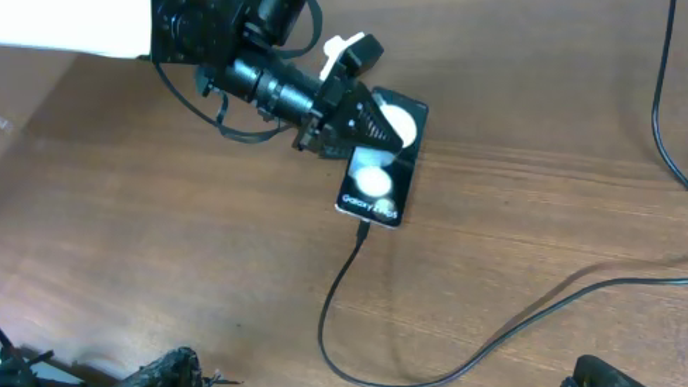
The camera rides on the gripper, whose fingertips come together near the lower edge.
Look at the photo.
**fingertips to the phone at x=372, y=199 under 10 inches?**
No

